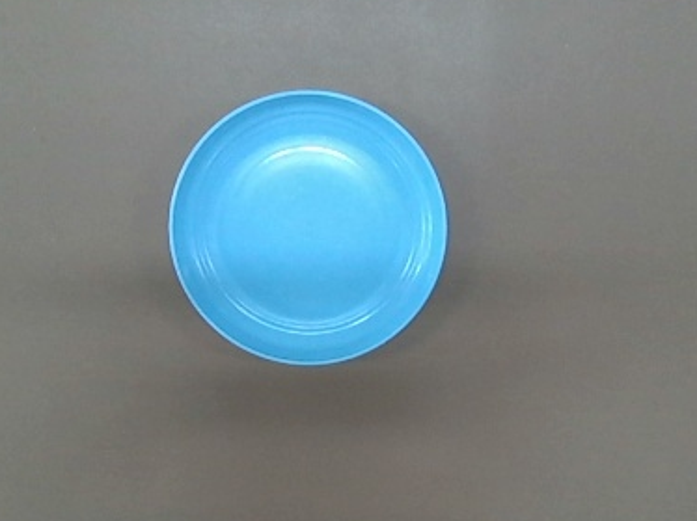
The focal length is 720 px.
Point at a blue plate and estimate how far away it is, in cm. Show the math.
Location: (308, 213)
Edge pixels: (170, 227), (446, 227)
Span in the image = 446 - 170 = 276 px
Real span ≈ 19.6 cm
Distance from the camera = focal length × real span / span in the image = 720 × 19.6 / 276 = 51.1 cm
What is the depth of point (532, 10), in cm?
50.7
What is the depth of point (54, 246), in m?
0.540
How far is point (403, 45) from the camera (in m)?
0.512
